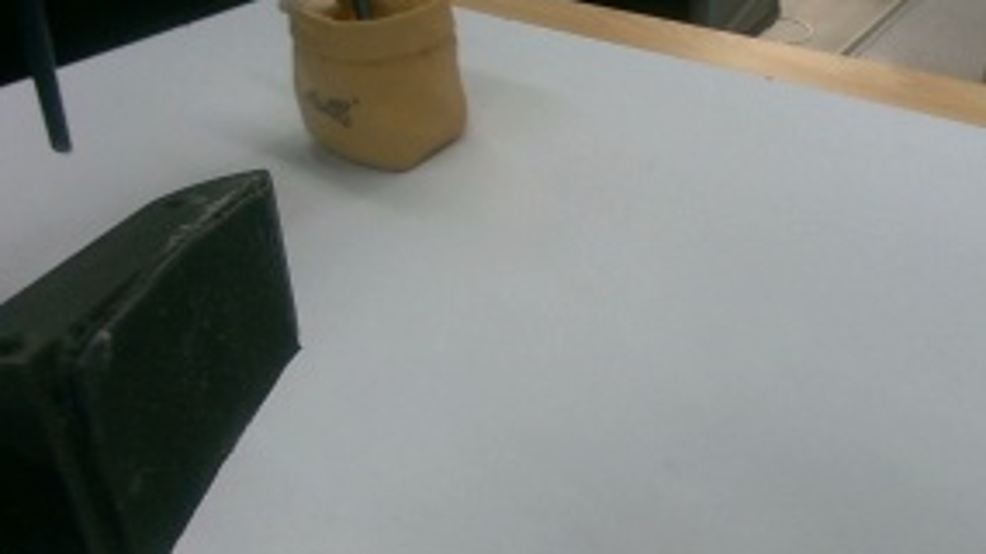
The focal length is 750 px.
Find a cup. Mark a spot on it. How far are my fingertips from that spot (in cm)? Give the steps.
Where the fingertips would meet: pixel (670, 272), depth ≈ 11.2 cm
Cup: pixel (382, 67), depth ≈ 33.5 cm
Forward = object depth − fingertip depth = 33.5 − 11.2 = 22.3 cm
Right of the fingertips ≈ -11.1 cm
Down from the fingertips ≈ -7.5 cm
Straight-line distance = √(forward² + right² + down²) = √(22.3² + (-11.1)² + (-7.5)²) = 26.0 cm
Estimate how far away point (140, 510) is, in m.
0.061
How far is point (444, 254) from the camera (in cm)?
31.1
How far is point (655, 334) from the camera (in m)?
0.268
